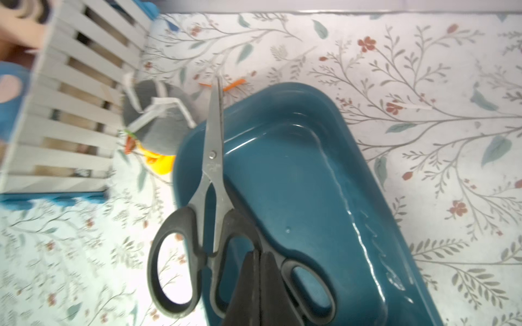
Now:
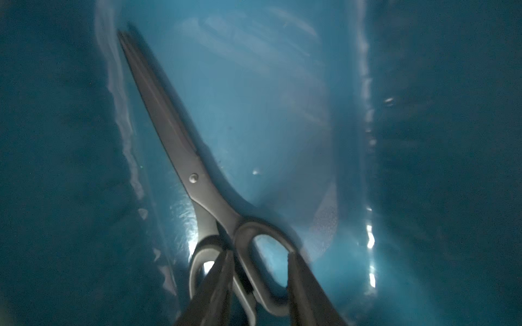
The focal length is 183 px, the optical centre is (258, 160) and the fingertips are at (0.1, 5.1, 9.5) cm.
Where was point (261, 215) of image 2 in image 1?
[297, 256]
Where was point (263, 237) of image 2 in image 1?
[300, 269]
